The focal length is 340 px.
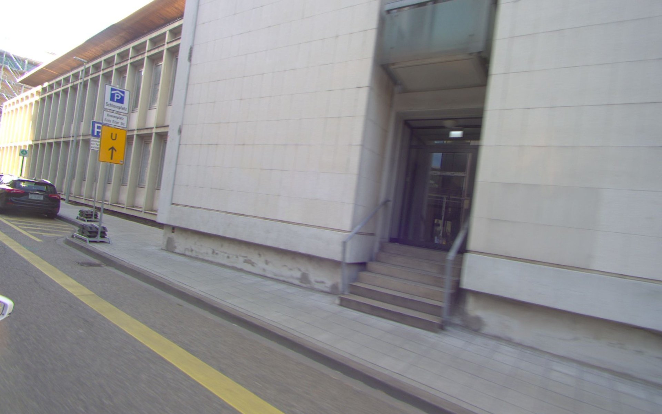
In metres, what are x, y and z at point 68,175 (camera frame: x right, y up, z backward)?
(-17.49, 2.60, -22.51)

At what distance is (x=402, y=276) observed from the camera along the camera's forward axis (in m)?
5.94

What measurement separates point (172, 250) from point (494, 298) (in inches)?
299

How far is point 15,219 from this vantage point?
38.8ft

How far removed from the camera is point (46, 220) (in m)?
13.4

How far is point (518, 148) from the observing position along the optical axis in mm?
4742

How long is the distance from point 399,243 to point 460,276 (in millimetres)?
2052

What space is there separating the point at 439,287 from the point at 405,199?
11.6 feet

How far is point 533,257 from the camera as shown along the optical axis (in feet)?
14.9

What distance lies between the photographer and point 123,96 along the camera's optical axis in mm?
8763

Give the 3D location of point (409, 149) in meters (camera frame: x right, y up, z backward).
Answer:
(1.77, 1.48, -7.82)

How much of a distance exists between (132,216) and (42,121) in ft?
63.1

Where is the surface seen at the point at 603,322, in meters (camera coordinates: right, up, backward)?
(3.34, -1.26, -4.21)

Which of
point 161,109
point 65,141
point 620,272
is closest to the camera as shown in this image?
point 620,272

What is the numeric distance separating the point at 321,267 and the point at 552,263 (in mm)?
3670

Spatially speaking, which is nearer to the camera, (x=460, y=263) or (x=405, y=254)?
(x=460, y=263)

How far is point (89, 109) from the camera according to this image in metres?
21.5

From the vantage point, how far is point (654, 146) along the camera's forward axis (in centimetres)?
399

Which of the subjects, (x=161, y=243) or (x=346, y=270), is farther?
(x=161, y=243)

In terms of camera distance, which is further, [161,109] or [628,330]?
[161,109]

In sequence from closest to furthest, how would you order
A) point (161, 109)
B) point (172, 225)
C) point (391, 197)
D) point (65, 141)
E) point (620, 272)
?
point (620, 272) → point (391, 197) → point (172, 225) → point (161, 109) → point (65, 141)

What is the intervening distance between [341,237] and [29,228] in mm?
10387

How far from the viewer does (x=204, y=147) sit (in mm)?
8308
